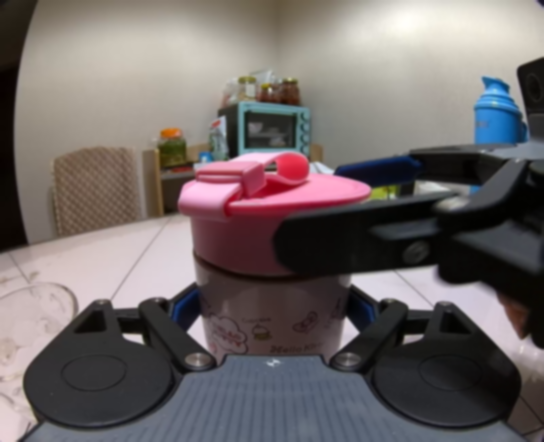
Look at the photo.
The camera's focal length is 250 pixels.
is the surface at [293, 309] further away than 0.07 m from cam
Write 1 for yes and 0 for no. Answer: 1
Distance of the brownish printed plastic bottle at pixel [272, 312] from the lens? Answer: Approx. 0.098 m
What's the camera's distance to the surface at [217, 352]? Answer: Approx. 0.117 m
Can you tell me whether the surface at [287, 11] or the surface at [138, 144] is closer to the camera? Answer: The surface at [138, 144]
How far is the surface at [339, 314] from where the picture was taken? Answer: Approx. 0.112 m
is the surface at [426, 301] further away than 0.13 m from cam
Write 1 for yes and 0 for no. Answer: 1
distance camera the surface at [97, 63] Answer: Approx. 0.807 m
